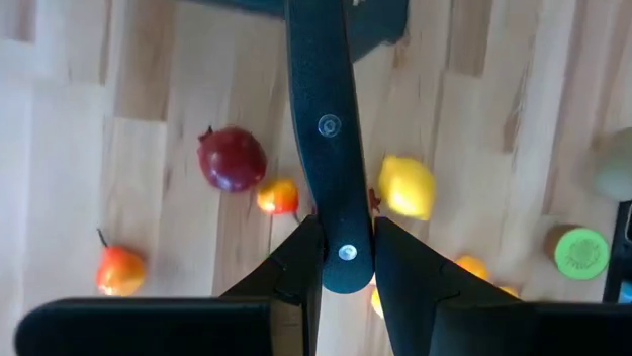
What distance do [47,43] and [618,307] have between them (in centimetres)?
31.7

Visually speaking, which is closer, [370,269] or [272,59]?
[370,269]

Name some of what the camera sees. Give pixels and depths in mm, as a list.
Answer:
- knife [326, 127]: 89 mm

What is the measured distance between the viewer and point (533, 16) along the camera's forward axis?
0.306 m

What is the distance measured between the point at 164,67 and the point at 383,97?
0.178 metres

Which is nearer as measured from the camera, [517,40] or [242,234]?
[242,234]

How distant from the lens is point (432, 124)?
0.968 ft

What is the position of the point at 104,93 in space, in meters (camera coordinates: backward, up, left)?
(-0.241, 0.063, 0.156)

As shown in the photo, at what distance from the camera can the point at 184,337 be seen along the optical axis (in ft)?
0.116

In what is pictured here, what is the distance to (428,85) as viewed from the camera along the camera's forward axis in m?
0.291

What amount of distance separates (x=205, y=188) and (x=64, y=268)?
0.120 m

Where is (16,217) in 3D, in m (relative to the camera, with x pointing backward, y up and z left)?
(-0.237, -0.029, 0.218)

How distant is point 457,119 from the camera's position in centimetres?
30.0

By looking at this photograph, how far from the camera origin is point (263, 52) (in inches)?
10.28

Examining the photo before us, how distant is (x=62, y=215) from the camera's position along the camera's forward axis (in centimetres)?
24.2

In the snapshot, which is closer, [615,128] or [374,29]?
[374,29]

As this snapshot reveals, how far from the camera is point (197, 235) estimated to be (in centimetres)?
26.3

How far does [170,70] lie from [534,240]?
1.219 ft
